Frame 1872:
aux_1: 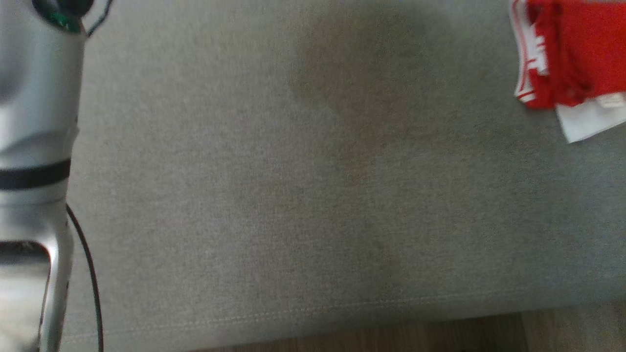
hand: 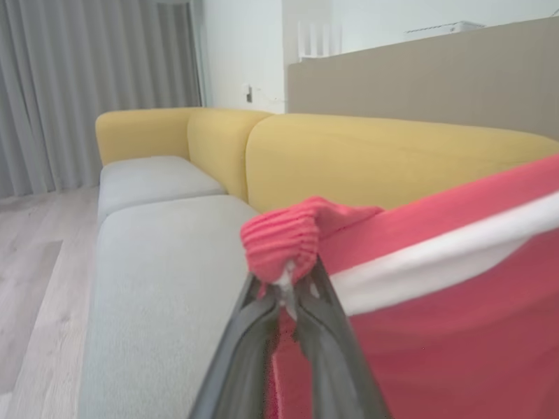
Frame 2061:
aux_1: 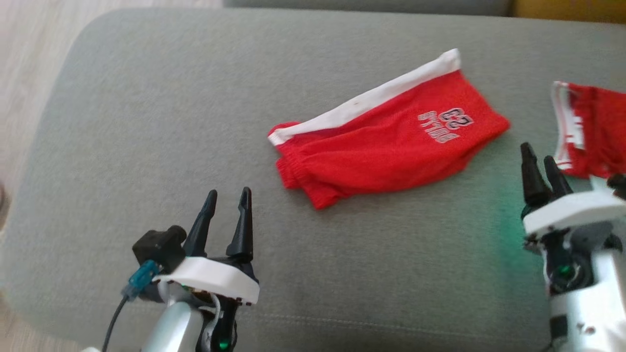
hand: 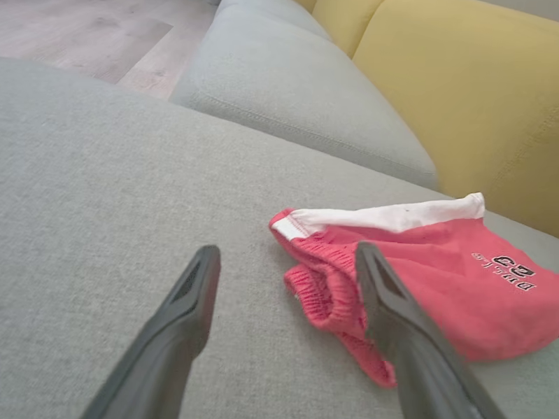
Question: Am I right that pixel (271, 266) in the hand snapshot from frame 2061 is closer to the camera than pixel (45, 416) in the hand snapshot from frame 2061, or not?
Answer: no

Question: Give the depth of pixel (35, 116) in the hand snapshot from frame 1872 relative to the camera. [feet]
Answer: About 9.7 feet.

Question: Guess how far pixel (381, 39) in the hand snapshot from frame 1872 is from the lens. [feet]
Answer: 4.8 feet or so.

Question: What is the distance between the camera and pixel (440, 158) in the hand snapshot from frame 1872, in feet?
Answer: About 2.0 feet.

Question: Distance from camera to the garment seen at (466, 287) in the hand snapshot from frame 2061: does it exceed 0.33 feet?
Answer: yes

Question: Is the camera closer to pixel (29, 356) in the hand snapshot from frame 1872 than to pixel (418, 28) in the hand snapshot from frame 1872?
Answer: yes

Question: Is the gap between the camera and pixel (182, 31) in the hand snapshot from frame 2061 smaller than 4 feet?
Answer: no

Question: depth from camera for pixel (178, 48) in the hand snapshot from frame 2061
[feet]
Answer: The depth is 6.1 feet.

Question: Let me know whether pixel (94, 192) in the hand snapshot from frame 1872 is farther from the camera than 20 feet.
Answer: no

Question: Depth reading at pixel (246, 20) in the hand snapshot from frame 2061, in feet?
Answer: Depth: 3.6 feet.

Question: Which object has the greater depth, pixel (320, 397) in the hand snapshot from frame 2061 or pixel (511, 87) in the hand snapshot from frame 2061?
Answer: Farther: pixel (511, 87) in the hand snapshot from frame 2061

